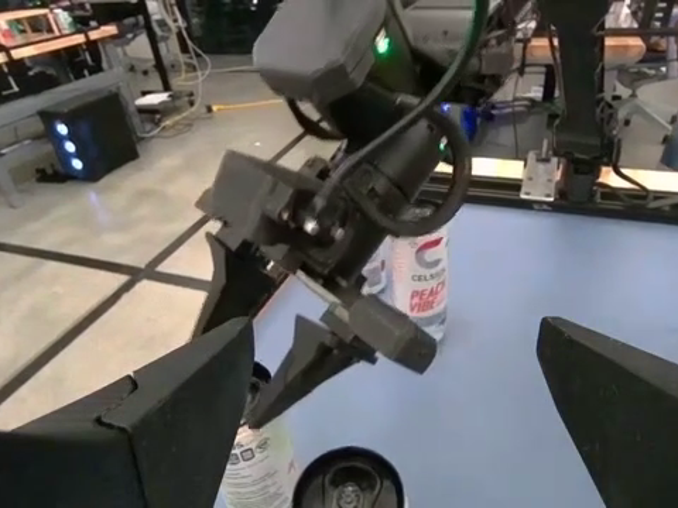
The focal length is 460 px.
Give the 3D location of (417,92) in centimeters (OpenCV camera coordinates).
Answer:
(4.4, -9.0, 25.4)

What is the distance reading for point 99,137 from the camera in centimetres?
285.7

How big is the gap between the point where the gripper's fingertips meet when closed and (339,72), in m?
0.138

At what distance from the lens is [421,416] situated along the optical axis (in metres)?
0.467

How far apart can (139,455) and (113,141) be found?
329.0cm

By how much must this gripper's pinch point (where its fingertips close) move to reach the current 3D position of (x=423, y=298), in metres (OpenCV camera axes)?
(0.078, 0.028, 0.387)

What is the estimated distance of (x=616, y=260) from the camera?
25.28 inches

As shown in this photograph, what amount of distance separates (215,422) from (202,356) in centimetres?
1.3

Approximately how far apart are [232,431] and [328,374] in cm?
18.3

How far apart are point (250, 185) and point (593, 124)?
1.780 feet

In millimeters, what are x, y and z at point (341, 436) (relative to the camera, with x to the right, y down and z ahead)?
(2, 185, 459)

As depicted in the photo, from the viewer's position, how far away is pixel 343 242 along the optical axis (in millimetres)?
256

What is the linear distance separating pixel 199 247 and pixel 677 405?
2.270 m

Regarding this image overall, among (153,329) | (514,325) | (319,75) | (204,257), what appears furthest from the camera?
(204,257)

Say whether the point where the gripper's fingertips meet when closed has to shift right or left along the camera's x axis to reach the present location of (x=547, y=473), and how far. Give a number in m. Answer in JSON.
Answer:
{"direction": "right", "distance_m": 0.173}

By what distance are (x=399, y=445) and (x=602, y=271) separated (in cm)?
39.7

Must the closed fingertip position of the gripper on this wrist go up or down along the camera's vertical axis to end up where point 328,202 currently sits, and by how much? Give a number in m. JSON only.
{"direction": "up", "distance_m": 0.046}

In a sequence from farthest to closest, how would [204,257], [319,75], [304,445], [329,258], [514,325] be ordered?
[204,257]
[514,325]
[304,445]
[329,258]
[319,75]

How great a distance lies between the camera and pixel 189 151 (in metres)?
3.250

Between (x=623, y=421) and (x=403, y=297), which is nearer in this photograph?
(x=623, y=421)

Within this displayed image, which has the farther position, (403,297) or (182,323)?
(182,323)

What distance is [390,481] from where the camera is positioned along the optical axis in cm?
23.5

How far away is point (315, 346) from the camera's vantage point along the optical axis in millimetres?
259

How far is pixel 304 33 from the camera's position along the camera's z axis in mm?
209

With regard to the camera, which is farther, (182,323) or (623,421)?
(182,323)

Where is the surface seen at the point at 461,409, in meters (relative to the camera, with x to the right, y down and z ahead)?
(0.127, 0.162, 0.467)

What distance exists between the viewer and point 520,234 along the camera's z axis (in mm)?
731
